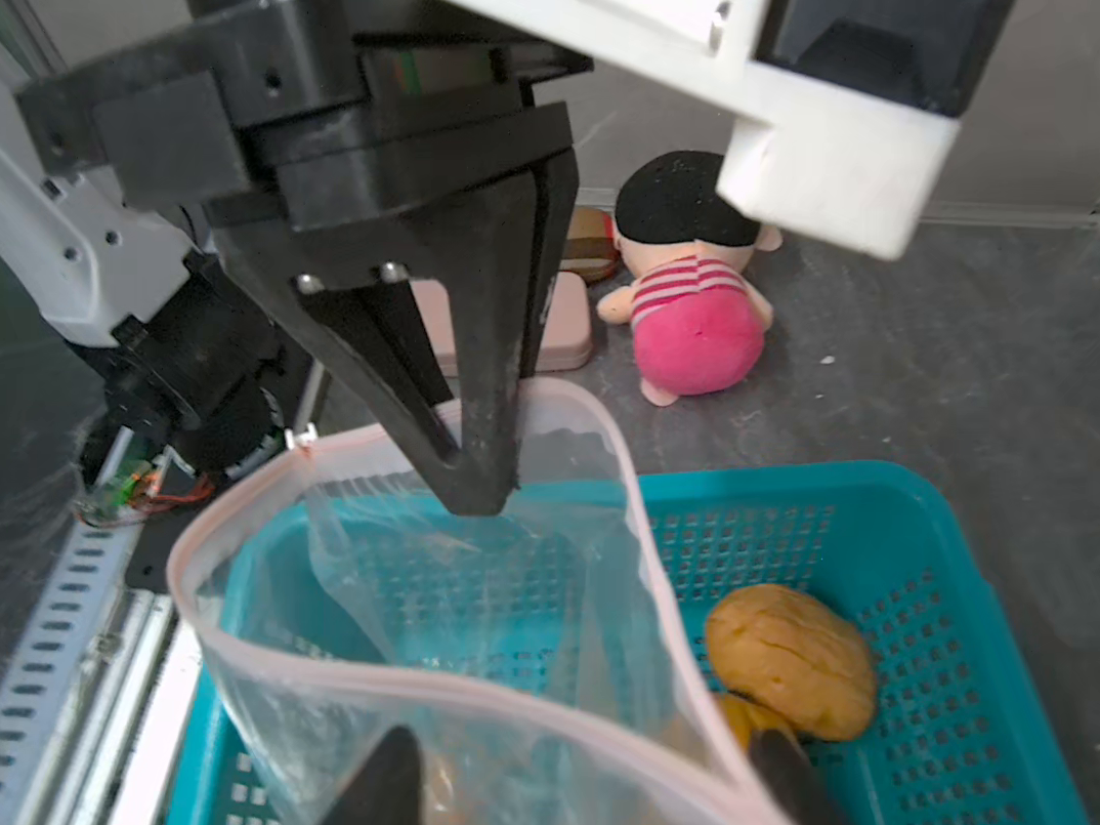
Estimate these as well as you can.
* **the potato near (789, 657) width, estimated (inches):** 2.2
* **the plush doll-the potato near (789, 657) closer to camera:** potato
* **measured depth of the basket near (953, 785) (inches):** 12.3
